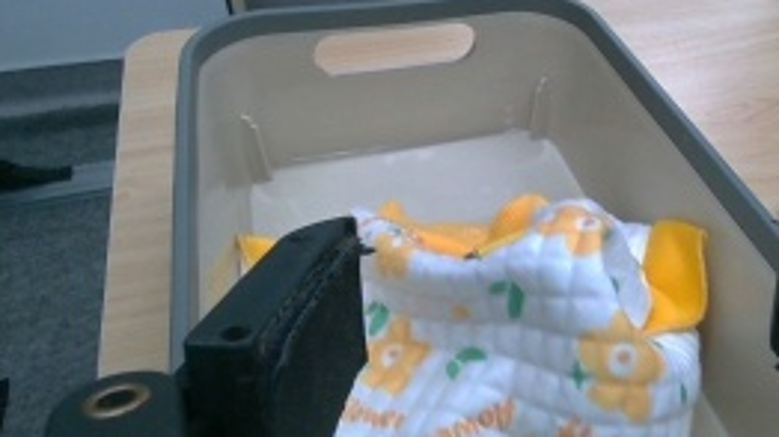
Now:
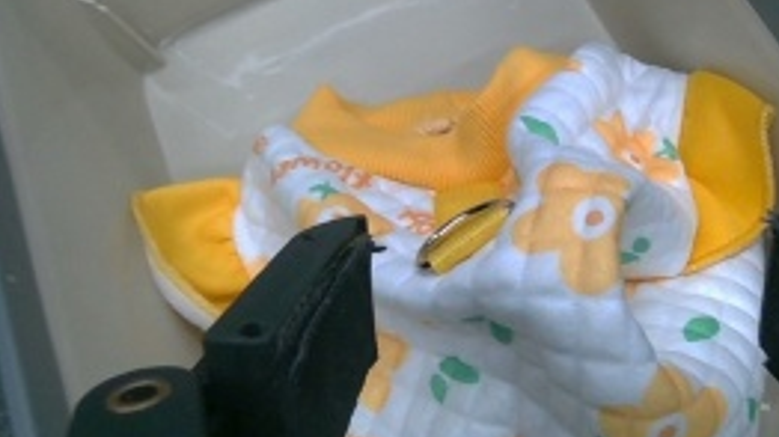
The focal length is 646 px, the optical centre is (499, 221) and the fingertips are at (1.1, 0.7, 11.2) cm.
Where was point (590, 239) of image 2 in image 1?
[585, 231]
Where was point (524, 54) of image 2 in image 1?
[538, 197]
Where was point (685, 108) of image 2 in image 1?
[648, 242]
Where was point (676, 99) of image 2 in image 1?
[643, 237]
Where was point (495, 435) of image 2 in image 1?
[492, 396]
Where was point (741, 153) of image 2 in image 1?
[685, 265]
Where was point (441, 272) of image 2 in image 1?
[483, 255]
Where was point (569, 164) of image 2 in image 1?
[575, 206]
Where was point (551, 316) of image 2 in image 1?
[556, 270]
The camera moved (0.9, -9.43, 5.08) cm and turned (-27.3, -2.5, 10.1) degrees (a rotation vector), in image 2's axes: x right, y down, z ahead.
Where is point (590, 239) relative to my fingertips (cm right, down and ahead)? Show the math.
Match in image 1: (585, 231)
Lens distortion: small
Without the rotation = (585, 231) rotated by (27.3, 2.5, -10.1) degrees = (597, -121)
Disparity in y = -121 - 239 = -360 px
Pixels from centre = -121 - 221 = -342 px
Depth = (focal length × move down - pixels from centre × move ahead) / disparity = (646 × (-9.43) - (-342) × 5.08) / (-360) = (-6091.78 - (-1737.36)) / (-360) = -4354.42 / (-360) = 12.1 cm
Right of the camera = (x - centre x) × depth / focal length = (590 - 499) × 12.1 / 646 = 1.7 cm
Down from the camera = (y - centre y) × depth / focal length = (239 - 221) × 12.1 / 646 = 0.3 cm
Offset = (right, down, depth) - fingertips = (1.7, 0.3, 12.1) - (1.1, 0.7, 11.2) = (0.6, -0.4, 0.9) cm
Between the fingers? maybe
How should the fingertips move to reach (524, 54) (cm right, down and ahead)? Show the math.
Match in image 1: (538, 197)
Lens distortion: small
Without the rotation = (538, 197) rotated by (27.3, 2.5, -10.1) degrees = (539, -153)
Disparity in y = -153 - 54 = -207 px
Pixels from centre = -153 - 221 = -374 px
Depth = (focal length × move down - pixels from centre × move ahead) / disparity = (646 × (-9.43) - (-374) × 5.08) / (-207) = (-6091.78 - (-1899.92)) / (-207) = -4191.86 / (-207) = 20.3 cm
Right of the camera = (x - centre x) × depth / focal length = (524 - 499) × 20.3 / 646 = 0.8 cm
Down from the camera = (y - centre y) × depth / focal length = (54 - 221) × 20.3 / 646 = -5.2 cm
Offset = (right, down, depth) - fingertips = (0.8, -5.2, 20.3) - (1.1, 0.7, 11.2) = (-0.3, -5.9, 9.1) cm
Between the fingers? no
